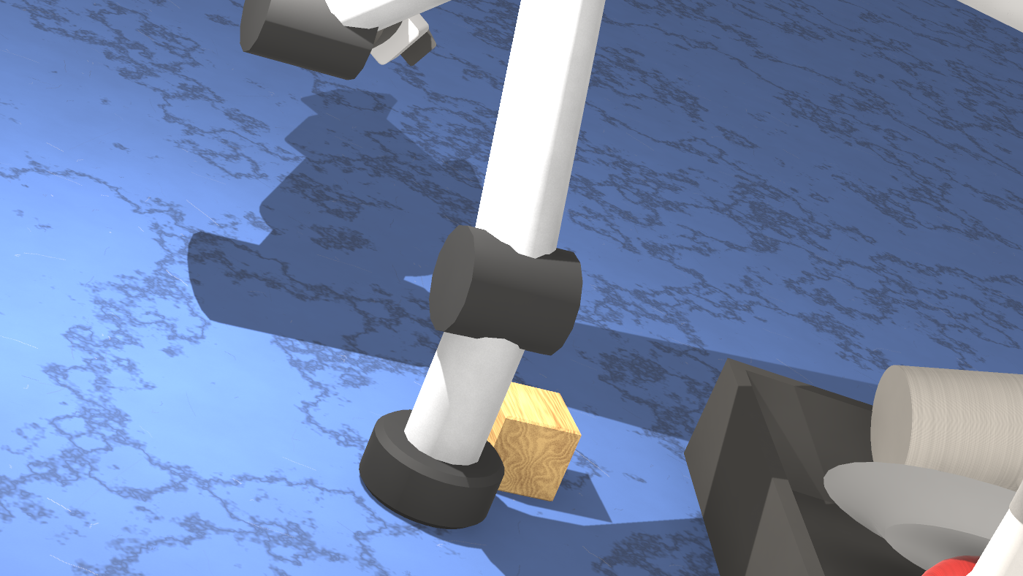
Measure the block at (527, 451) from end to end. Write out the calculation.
Real size ≈ 6.9 cm
Endpoints: (510, 493), (553, 392)
Size in pixels = √((553 − 510)² + (493 − 392)²) = 110 px
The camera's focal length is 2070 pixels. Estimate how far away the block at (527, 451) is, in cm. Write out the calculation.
Depth = focal length × real size / size in pixels = 2070 × 6.9 / 110 = 129.8 cm
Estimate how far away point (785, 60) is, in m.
2.623
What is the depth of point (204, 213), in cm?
146.1
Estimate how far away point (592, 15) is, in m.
1.155
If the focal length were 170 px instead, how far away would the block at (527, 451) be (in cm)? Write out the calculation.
Depth = focal length × real size / size in pixels = 170 × 6.9 / 110 = 10.7 cm
